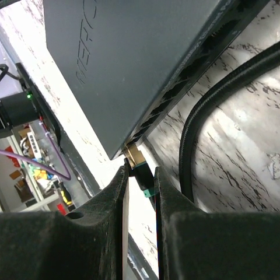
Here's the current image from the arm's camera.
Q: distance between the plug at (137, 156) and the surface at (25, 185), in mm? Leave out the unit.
2406
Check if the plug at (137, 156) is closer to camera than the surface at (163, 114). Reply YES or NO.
NO
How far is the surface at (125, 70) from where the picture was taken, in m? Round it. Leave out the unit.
0.09
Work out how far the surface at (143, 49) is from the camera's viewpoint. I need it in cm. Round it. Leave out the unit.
8
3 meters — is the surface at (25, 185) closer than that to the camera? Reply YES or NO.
YES
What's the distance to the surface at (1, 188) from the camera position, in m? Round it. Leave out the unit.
2.23
